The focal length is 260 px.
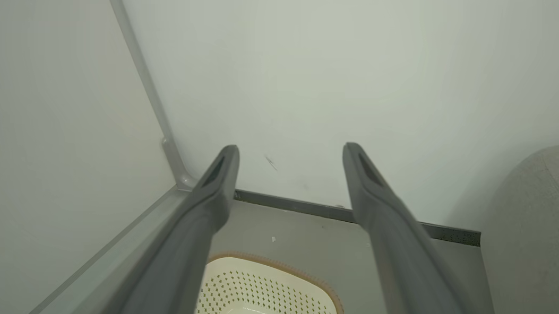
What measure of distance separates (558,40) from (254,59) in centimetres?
50.1

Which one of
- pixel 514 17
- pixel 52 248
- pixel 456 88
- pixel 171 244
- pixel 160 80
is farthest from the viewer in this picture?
pixel 160 80

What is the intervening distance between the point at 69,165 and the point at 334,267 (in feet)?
2.108

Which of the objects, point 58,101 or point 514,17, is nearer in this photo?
point 514,17

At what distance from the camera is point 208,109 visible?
0.701 metres

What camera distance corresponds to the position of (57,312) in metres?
0.589

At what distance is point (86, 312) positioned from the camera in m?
0.605

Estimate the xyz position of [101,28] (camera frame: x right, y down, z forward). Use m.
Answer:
(-0.415, -0.300, 0.583)

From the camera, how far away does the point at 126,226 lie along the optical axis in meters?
0.719

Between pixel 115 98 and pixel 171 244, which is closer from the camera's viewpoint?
pixel 171 244

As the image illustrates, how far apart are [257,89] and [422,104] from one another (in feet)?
1.124

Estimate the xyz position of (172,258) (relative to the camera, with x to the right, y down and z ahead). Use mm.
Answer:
(-26, 25, 66)

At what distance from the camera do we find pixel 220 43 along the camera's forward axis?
57.5 centimetres

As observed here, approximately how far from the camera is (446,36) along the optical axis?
403 millimetres

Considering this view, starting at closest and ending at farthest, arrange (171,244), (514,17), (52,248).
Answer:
(171,244), (514,17), (52,248)

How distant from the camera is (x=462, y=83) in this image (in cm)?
43.0

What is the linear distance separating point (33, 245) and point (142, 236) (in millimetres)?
270

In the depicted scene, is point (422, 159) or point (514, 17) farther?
point (422, 159)

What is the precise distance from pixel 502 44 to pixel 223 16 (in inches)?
19.52

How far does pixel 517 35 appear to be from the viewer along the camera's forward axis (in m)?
0.364

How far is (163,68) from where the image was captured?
2.240 feet

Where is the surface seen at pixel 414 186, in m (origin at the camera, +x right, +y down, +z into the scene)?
(0.296, 0.066, 0.584)

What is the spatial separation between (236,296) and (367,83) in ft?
1.689
